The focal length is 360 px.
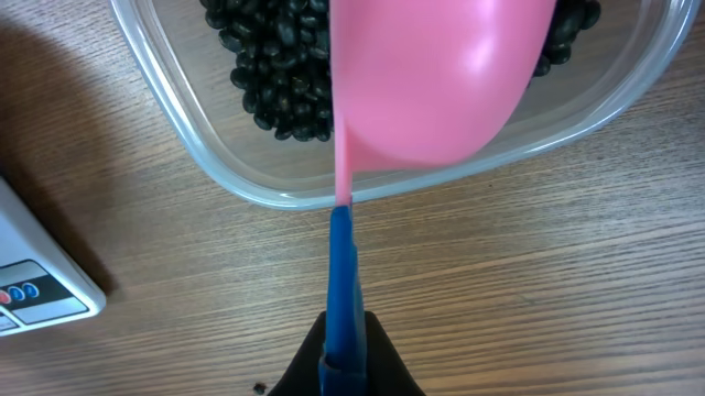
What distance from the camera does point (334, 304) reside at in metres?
0.068

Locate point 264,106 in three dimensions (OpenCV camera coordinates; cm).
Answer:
(-3.6, -3.9, 15.4)

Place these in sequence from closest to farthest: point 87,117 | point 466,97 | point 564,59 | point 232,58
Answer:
point 466,97 → point 564,59 → point 232,58 → point 87,117

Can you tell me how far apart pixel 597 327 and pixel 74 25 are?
36.6 cm

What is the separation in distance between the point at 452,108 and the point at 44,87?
0.230 m

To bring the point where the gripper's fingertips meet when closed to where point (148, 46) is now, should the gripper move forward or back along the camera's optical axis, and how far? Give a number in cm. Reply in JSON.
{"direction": "forward", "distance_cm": 1.9}

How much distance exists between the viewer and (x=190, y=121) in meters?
0.125

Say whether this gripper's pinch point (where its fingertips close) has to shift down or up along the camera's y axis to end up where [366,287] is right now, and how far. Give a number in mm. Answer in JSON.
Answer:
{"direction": "down", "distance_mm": 27}

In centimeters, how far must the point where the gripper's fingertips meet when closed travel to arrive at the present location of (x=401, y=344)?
19.5

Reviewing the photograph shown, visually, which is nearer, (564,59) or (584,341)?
(564,59)

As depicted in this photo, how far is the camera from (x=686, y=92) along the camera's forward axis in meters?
0.170

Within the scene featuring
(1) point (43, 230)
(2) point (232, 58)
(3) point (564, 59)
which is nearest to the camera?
(3) point (564, 59)

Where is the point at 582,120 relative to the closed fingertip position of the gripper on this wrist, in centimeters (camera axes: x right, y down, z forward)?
(7.3, -5.9, 1.5)

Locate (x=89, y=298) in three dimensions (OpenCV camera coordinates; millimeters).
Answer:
(-187, 73, 255)

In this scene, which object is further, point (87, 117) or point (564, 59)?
point (87, 117)

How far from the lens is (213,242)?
0.241 meters

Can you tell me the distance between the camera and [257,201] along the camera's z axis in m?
0.135

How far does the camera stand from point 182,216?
0.765 feet

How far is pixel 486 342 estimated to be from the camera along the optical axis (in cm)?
26.0

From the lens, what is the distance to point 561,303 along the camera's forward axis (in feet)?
0.776

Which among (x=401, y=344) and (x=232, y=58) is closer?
(x=232, y=58)

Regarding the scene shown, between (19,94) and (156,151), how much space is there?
0.082 metres

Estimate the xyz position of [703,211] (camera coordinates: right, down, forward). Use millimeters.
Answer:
(197, 8, 197)

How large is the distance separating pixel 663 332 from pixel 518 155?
8.91 inches

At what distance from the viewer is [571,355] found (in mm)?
258

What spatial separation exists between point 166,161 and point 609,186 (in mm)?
256

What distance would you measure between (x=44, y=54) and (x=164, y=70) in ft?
0.433
